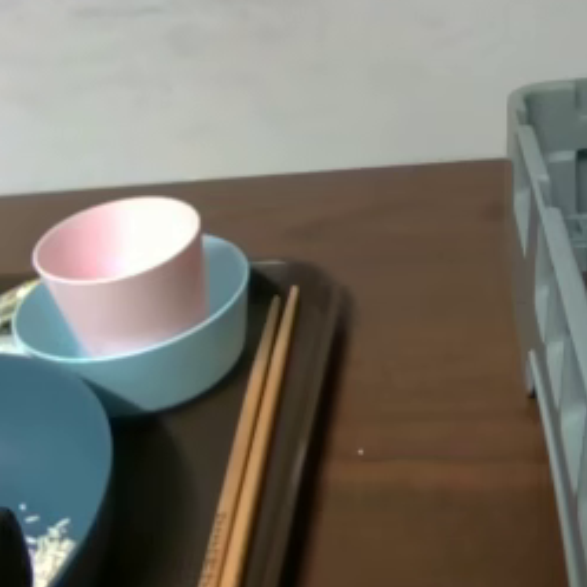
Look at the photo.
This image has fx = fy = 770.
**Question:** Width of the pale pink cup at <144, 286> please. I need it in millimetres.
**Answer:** Looks like 66 mm.

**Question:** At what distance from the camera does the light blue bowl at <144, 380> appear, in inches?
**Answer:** Estimated at 14.2 in.

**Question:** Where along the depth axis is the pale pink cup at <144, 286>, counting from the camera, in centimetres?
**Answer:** It's about 33.5 cm away.

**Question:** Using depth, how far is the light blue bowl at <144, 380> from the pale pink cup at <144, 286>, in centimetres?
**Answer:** I get 5.2 cm.

